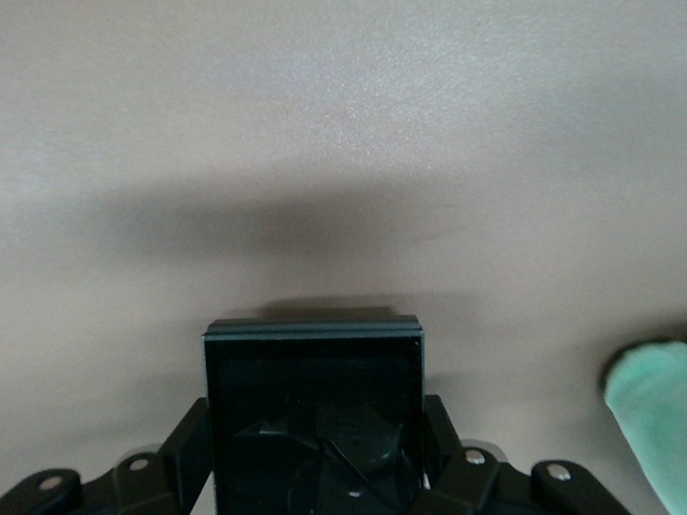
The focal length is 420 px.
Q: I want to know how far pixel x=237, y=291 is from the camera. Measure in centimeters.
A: 15.2
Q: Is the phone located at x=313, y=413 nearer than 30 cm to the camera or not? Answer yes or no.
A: yes
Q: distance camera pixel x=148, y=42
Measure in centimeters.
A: 13.1
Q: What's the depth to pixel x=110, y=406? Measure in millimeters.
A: 164
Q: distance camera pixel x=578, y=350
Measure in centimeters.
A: 15.8
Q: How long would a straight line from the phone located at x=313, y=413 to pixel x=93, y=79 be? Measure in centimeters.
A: 13.0
